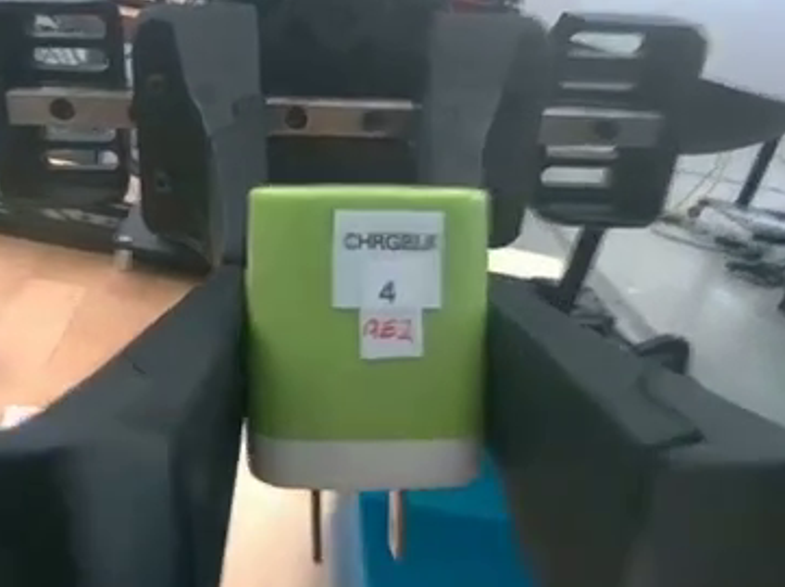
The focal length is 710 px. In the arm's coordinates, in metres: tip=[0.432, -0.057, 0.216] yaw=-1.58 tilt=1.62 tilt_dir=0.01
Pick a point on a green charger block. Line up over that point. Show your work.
Green charger block: at (366, 253)
Going straight down, the gripper lands: below the image
Offset right in the image ≈ -0.006 m
Offset up in the image ≈ -0.014 m (measured parallel to the ground, though from here the point appears above the landing spot)
Image right, in the arm's axes = (cos(yaw), sin(yaw)) = (cos(-1.58), sin(-1.58)) = (-0.009, -1.000)
Image up, in the arm's axes = (-sin(yaw), cos(yaw)) = (1.000, -0.009)
Move = offset right × image right + offset up × image up = -0.006 × (-0.009, -1.000) + (-0.014) × (1.000, -0.009) = (-0.014, 0.006) m
Goal = tip + move = (0.432, -0.057) + (-0.014, 0.006) = (0.418, -0.051) m
Length of the move = √((-0.014)² + 0.006²) = 0.015 m
Already lined up (within 0.02 m)? 0.015 < 0.02, so yes
